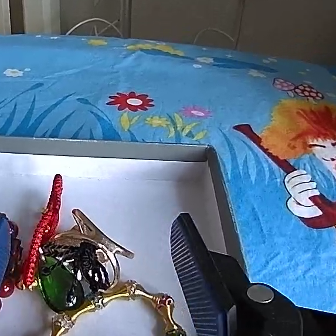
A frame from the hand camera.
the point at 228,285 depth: 3.3 in
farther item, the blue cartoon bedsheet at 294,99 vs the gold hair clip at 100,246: The blue cartoon bedsheet
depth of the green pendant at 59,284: 6.6 in
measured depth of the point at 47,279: 6.5 in
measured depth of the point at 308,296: 7.8 in
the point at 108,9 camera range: 28.3 in
